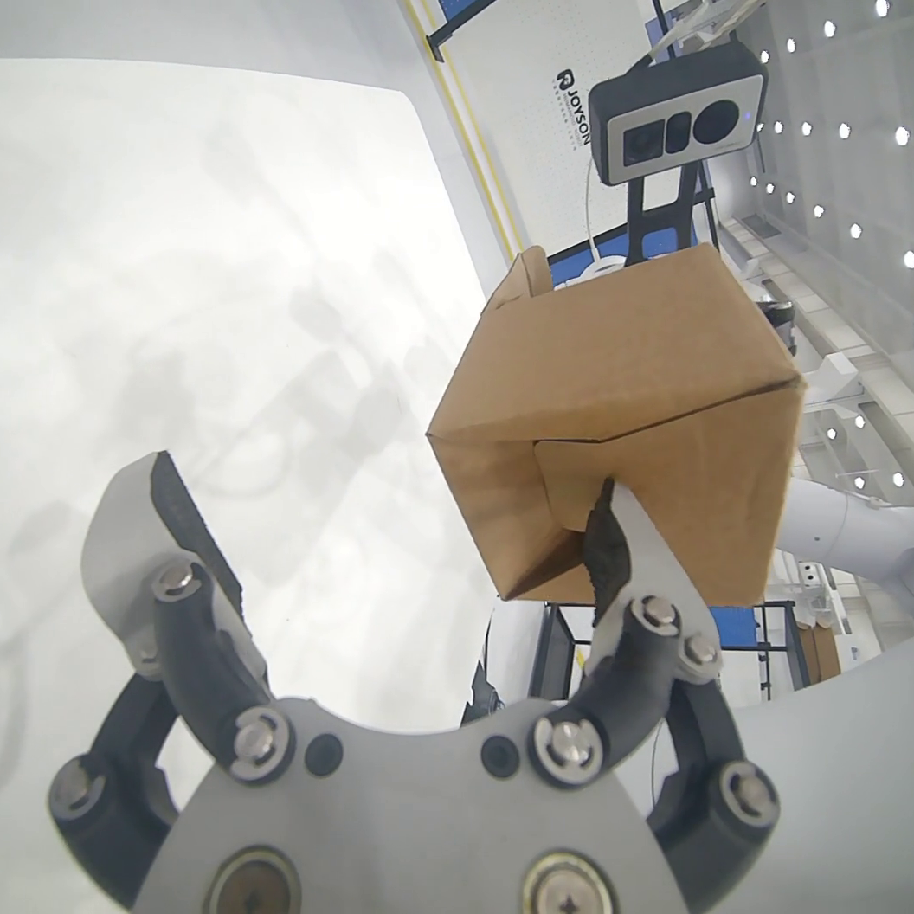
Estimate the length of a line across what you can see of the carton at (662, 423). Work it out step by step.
Real span: about 8.4 cm
Endpoints: (432, 417), (797, 427)
Span in pixels = sqrt((797 - 432)^2 + (427 - 417)^2) = 365 px
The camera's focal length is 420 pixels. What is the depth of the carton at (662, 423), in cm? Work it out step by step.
Distance = focal length * real span / span in pixels = 420 * 8.4 / 365 = 9.7 cm
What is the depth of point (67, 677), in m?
0.168
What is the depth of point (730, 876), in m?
0.050
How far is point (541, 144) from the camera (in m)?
2.363
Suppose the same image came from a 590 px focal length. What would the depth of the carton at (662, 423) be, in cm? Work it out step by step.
Distance = focal length * real span / span in pixels = 590 * 8.4 / 365 = 13.6 cm
